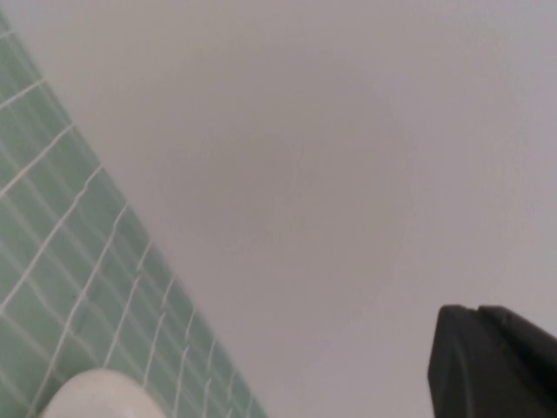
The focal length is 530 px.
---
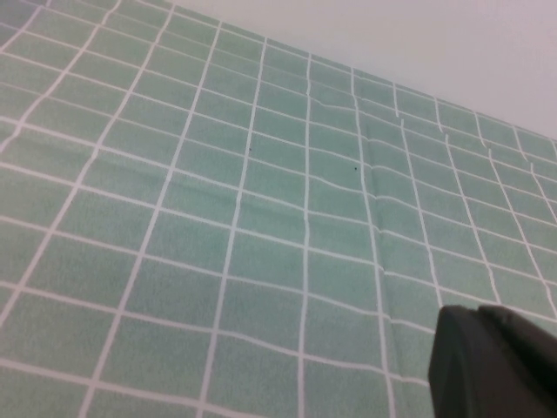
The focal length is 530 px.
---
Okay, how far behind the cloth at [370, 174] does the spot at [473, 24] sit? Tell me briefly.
About 13.6 centimetres further away.
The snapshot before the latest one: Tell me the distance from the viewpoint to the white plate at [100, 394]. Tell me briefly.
Estimated at 42.9 centimetres.
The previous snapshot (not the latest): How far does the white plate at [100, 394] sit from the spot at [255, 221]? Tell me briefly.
approx 30.8 centimetres
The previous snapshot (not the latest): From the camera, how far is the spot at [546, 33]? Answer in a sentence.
I'd estimate 55.4 centimetres.
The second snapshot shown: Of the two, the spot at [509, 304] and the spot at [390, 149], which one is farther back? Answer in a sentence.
My answer is the spot at [390, 149].
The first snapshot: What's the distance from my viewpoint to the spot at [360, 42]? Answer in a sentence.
The spot at [360, 42] sits about 57.9 centimetres away.
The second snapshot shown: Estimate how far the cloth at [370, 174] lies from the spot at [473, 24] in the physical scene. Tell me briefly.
Estimated: 27.5 centimetres.
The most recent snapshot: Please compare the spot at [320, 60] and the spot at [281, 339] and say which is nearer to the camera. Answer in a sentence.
The spot at [281, 339] is closer to the camera.
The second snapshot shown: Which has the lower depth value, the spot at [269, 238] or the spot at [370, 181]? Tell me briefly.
Should be the spot at [269, 238].
